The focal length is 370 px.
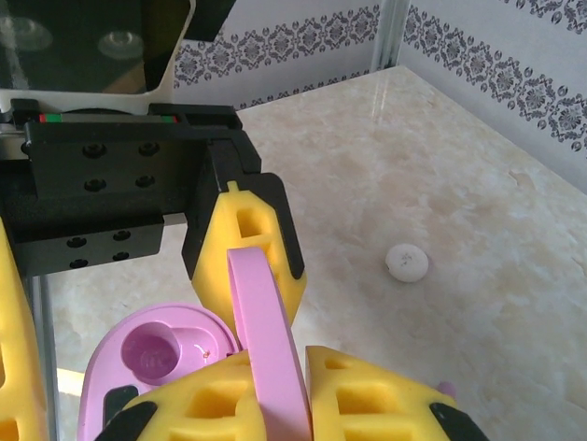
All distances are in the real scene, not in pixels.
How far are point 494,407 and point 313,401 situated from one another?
0.367 metres

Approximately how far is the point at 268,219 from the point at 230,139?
0.034 m

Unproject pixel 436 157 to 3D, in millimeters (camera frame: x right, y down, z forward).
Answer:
(225, -99, 579)

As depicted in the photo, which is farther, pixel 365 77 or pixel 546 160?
pixel 365 77

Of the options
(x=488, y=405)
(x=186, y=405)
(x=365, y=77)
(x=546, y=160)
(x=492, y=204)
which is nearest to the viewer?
(x=186, y=405)

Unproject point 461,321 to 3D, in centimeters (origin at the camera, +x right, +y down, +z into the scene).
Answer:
(18.5, 11.1, 40.0)

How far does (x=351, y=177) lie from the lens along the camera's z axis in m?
0.551

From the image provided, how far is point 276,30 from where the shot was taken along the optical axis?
670 millimetres

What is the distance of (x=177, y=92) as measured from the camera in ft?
2.183

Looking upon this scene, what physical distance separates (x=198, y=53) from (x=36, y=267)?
1.949ft

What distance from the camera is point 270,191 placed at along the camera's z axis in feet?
0.429

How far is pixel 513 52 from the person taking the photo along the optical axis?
0.567 meters

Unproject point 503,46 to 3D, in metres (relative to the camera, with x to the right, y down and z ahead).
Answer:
(0.332, -0.275, 0.577)

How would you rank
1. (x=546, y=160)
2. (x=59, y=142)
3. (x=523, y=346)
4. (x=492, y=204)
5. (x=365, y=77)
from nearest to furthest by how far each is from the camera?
(x=59, y=142), (x=523, y=346), (x=492, y=204), (x=546, y=160), (x=365, y=77)

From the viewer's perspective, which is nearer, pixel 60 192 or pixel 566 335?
pixel 60 192

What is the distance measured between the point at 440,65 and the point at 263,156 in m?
0.399

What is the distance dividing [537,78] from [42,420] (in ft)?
2.229

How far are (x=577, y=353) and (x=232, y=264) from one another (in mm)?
445

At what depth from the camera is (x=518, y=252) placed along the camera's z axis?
45.8 cm

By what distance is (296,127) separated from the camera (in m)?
0.633

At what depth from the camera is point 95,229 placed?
5.29 inches

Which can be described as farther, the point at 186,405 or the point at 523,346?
the point at 523,346

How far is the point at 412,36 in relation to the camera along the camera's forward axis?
74.2cm
